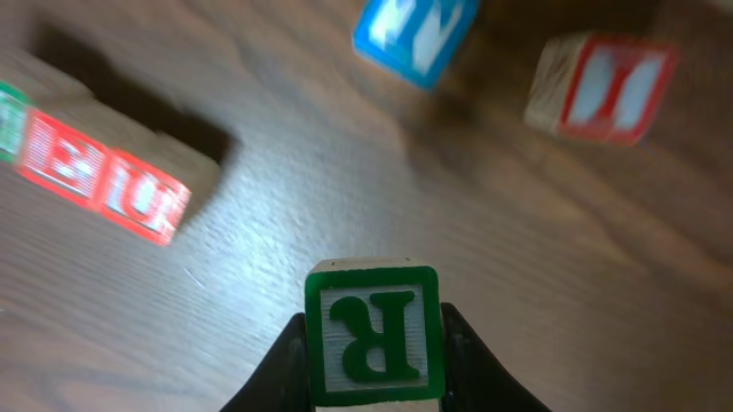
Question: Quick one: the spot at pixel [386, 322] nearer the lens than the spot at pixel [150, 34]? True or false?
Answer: True.

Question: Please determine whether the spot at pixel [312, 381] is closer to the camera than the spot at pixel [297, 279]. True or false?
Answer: True.

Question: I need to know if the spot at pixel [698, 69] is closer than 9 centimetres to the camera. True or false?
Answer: False.

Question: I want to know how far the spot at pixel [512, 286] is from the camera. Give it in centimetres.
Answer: 18.0

